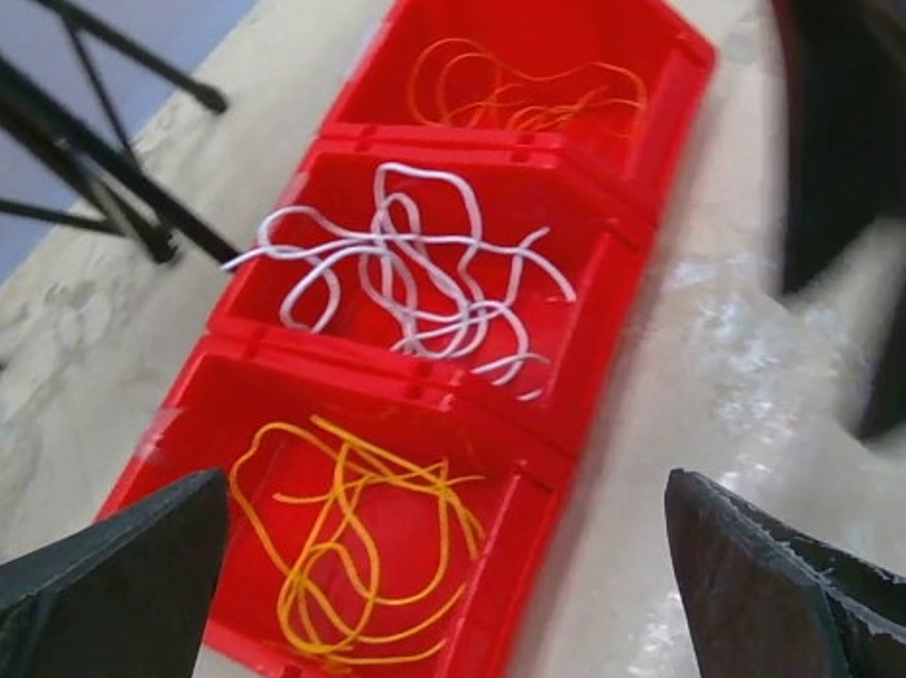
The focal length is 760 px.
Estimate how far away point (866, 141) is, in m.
0.189
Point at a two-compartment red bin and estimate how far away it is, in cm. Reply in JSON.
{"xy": [553, 114], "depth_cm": 45.4}
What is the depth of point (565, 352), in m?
0.323
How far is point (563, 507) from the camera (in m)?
0.313
